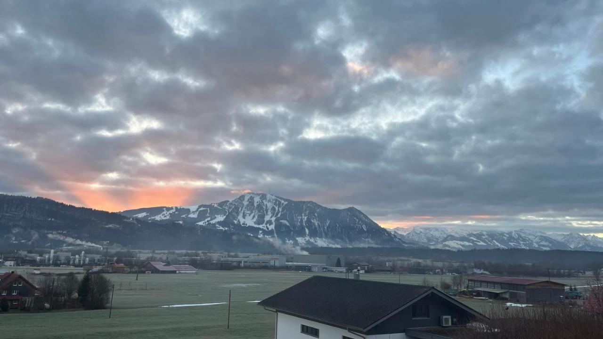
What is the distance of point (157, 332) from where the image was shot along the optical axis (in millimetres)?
42031

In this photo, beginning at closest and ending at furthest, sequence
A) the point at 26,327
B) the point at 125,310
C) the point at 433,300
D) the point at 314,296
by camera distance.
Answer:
1. the point at 433,300
2. the point at 314,296
3. the point at 26,327
4. the point at 125,310

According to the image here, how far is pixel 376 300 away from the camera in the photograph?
2738 cm

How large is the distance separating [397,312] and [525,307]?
10716mm

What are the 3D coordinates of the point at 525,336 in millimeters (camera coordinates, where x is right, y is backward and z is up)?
(10389, -19672, -7751)

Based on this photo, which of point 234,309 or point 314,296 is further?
point 234,309

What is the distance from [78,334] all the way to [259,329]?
1762 centimetres

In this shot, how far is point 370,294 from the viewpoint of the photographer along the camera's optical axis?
2866 centimetres

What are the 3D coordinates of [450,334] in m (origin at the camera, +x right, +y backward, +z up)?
(8.82, -25.22, -9.80)

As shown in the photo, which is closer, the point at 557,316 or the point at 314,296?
the point at 557,316

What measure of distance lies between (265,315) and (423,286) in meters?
35.4

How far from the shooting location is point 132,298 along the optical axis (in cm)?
7675

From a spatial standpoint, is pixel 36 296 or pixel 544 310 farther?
pixel 36 296

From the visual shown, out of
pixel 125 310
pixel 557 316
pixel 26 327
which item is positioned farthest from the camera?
pixel 125 310

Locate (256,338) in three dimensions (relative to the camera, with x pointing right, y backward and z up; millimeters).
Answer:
(-4270, -40344, -16029)

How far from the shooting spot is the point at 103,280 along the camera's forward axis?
234 ft

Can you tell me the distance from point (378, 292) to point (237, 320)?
28502mm

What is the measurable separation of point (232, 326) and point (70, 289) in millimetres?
35834

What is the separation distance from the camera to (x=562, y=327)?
779 inches

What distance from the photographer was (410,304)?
85.1 feet

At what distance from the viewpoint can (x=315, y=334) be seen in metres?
29.4

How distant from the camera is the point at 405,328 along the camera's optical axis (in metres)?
25.7

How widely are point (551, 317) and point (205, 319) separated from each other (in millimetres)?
40061
